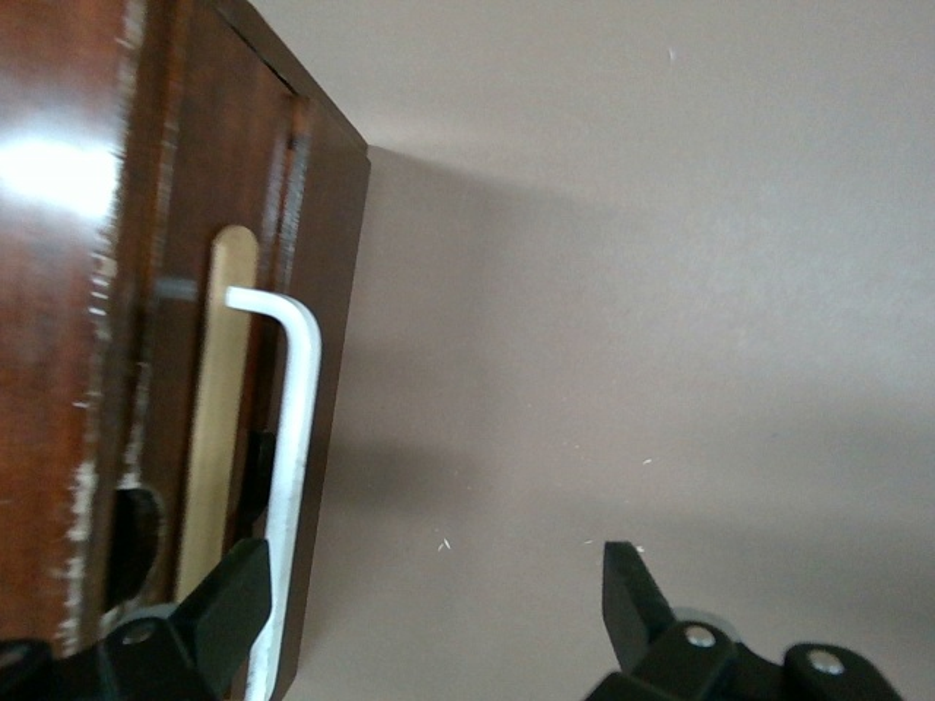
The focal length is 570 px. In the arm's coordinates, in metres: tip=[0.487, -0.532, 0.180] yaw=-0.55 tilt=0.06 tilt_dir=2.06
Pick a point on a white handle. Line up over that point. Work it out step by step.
White handle: at (303, 335)
Where the gripper would land: (472, 440)
Offset right in the picture ≈ -0.048 m
Offset up in the picture ≈ 0.069 m
Picture right, in the arm's axes = (cos(yaw), sin(yaw)) = (cos(-0.55), sin(-0.55)) = (0.853, -0.523)
Picture up, in the arm's axes = (-sin(yaw), cos(yaw)) = (0.523, 0.853)
Move = offset right * picture right + offset up * picture up = -0.048 * (0.853, -0.523) + 0.069 * (0.523, 0.853) = (-0.005, 0.084) m
New position = tip + move = (0.487, -0.532) + (-0.005, 0.084) = (0.482, -0.448) m
Length of the move = sqrt((-0.005)^2 + 0.084^2) = 0.084 m
Already lined up (within 0.02 m)? 0.084 >= 0.02, so no
